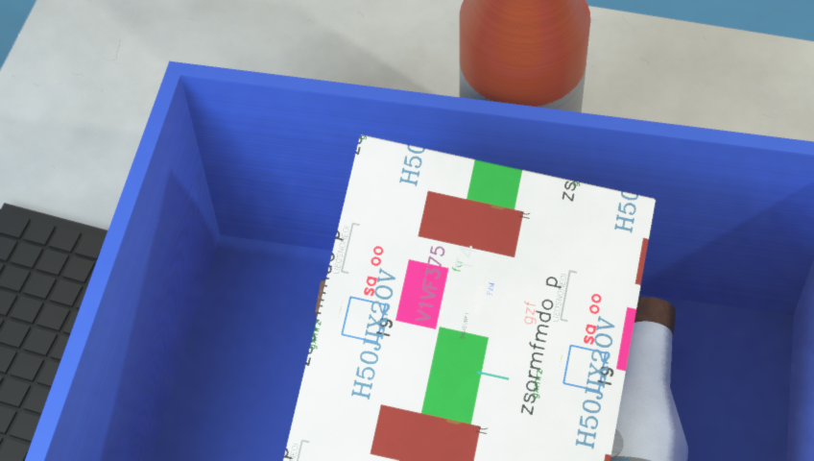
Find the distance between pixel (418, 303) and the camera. The camera is 0.736 m from pixel (418, 303).
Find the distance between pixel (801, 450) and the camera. The camera is 0.835 m from pixel (801, 450).
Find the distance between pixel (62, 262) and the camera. The camera is 0.967 m from pixel (62, 262).
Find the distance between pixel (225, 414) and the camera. The camera is 0.916 m from pixel (225, 414).
